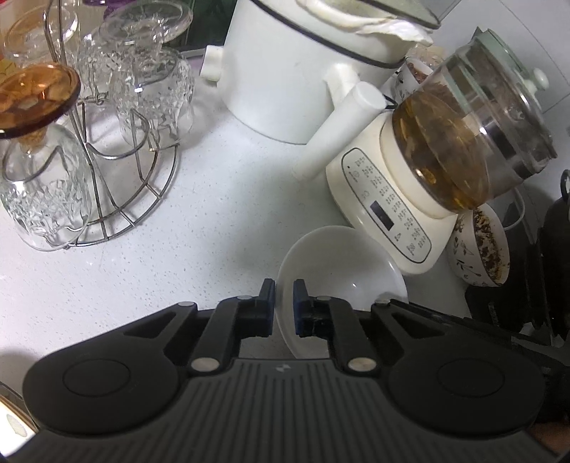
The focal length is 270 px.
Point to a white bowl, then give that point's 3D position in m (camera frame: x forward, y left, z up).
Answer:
[341, 270], at (0.211, -0.046, -0.037)

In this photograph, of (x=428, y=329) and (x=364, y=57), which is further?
(x=364, y=57)

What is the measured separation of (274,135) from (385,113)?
0.159 meters

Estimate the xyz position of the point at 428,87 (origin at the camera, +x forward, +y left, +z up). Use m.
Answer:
(0.216, -0.145, 0.136)

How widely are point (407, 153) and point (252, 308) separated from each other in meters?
0.227

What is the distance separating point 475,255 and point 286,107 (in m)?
0.271

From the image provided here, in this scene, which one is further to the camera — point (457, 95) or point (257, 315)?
point (457, 95)

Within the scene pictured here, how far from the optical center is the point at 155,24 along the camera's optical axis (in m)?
0.114

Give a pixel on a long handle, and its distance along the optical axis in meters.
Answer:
[347,128], 0.175 meters

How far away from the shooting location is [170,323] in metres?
0.080

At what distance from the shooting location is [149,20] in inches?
4.44

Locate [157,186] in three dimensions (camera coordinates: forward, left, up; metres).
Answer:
(0.211, 0.109, 0.032)

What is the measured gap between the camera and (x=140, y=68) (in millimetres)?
131

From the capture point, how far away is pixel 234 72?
0.725 feet

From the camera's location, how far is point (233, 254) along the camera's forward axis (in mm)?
219

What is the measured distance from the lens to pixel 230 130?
0.857 feet

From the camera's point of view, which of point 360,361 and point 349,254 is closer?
point 360,361

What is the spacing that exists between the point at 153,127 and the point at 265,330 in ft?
0.524

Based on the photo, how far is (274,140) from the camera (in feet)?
0.912
